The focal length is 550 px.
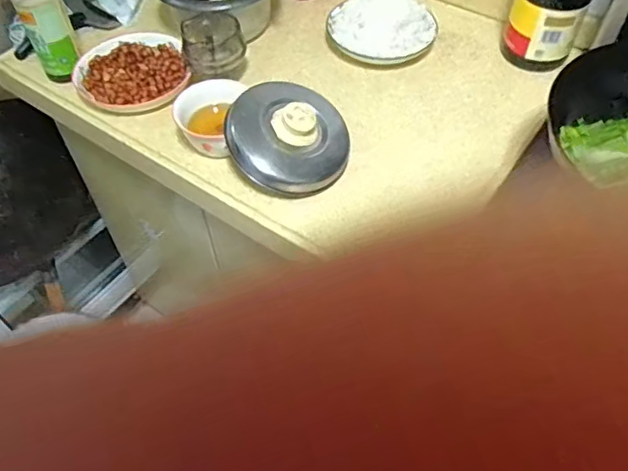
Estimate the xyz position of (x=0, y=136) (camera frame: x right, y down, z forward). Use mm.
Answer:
(-534, -168, 943)

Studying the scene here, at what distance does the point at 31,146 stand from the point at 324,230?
615 millimetres

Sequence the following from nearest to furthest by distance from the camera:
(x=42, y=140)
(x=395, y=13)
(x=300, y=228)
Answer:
1. (x=300, y=228)
2. (x=395, y=13)
3. (x=42, y=140)

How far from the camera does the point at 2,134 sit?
0.946 metres

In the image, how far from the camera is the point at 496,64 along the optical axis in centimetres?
88.0

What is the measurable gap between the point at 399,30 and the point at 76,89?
1.621 feet

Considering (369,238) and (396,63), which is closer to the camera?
(369,238)

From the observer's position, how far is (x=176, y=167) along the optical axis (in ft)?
2.451

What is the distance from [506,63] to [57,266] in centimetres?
98.4

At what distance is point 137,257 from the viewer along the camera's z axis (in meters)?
1.285

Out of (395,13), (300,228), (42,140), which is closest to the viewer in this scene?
(300,228)

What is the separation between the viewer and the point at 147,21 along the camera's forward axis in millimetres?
961

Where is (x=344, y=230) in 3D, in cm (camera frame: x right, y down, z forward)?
(3.9, -0.6, 69.1)

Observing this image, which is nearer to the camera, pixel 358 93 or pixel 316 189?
pixel 316 189

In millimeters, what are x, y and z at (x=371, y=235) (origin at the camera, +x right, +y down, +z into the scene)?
(73, -1, 697)

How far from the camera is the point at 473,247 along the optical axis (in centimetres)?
70.6

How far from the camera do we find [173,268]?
1307mm

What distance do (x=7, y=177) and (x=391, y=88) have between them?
676mm

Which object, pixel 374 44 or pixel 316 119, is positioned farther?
pixel 374 44

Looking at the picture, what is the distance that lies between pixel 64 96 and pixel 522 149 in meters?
0.674

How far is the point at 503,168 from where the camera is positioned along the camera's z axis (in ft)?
2.468

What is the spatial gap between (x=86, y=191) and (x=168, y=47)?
378 mm

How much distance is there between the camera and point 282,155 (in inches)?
27.56
